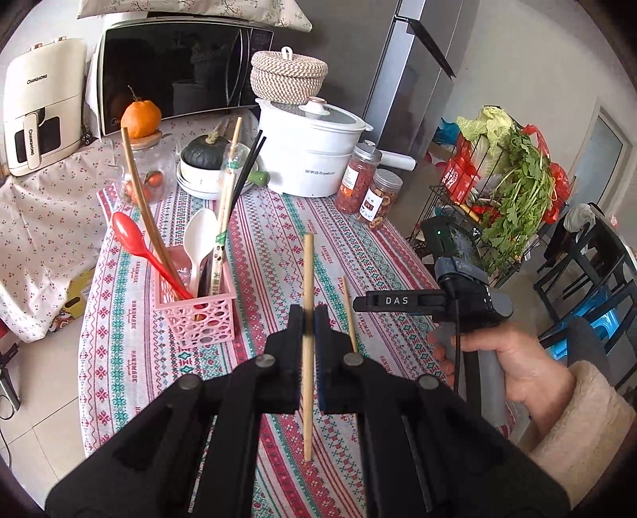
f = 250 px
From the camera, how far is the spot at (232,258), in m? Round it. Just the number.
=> 0.36
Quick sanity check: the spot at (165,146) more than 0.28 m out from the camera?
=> Yes
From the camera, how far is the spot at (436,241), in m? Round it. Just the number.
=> 0.21
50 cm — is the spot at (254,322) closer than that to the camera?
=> Yes
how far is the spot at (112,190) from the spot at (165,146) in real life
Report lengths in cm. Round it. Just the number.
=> 20
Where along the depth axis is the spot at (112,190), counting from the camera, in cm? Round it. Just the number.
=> 43
